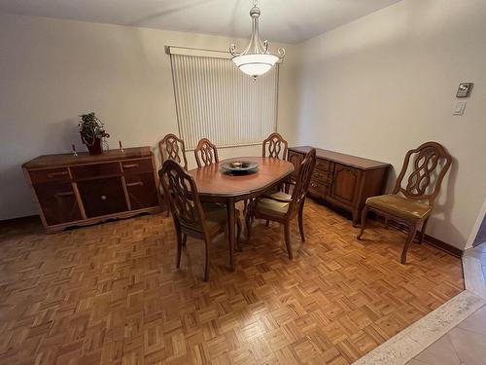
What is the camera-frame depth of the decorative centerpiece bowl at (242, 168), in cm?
219.1
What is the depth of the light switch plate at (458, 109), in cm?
187.0
